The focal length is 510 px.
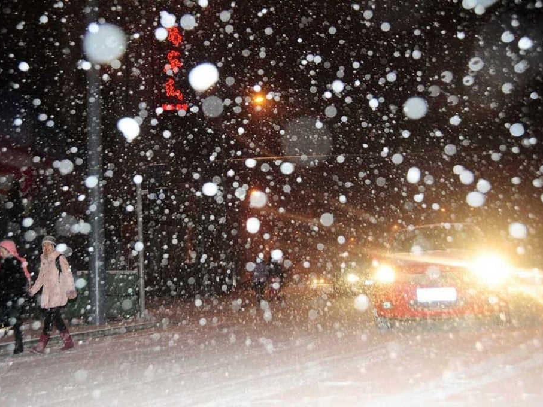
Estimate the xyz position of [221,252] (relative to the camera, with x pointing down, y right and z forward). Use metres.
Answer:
(2.45, -2.53, 25.69)

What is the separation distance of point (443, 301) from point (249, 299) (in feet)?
38.7

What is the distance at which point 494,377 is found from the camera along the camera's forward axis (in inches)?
169

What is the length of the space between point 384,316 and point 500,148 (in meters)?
19.0

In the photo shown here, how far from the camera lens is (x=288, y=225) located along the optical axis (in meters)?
41.4

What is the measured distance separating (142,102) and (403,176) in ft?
95.0

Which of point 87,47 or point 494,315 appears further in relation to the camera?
point 87,47

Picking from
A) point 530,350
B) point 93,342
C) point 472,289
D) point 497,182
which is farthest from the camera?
point 497,182

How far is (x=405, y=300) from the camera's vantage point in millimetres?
6656

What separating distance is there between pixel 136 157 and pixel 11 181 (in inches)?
206

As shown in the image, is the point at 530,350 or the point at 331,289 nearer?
the point at 530,350

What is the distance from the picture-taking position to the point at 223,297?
63.9ft

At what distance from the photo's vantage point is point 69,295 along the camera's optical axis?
22.9 feet

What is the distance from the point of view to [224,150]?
28.5 metres

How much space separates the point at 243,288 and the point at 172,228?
4498mm

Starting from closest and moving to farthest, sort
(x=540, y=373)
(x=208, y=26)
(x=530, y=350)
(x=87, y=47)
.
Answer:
(x=540, y=373) → (x=530, y=350) → (x=87, y=47) → (x=208, y=26)

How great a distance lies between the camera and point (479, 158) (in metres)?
31.6

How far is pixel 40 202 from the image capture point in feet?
48.0

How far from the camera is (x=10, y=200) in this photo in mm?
12875

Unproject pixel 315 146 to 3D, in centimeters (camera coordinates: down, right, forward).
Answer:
(-355, 278, 3222)

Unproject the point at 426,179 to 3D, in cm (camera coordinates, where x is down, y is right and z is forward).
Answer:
(-183, 1201, 3996)

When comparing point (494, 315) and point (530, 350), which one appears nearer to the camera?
point (530, 350)

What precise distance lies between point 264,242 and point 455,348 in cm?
3115
